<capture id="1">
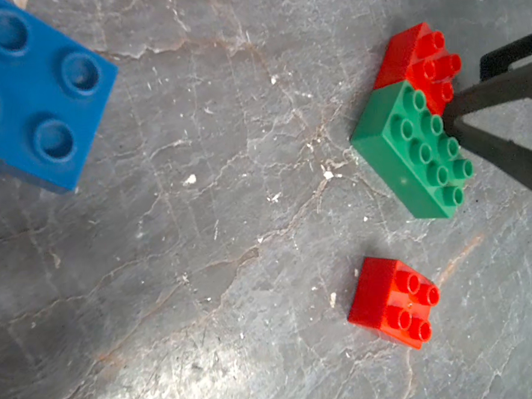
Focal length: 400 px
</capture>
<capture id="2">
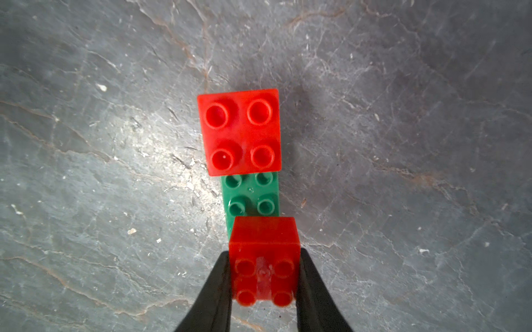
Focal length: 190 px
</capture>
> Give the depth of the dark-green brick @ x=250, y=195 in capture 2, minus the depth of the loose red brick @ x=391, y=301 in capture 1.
-0.082 m
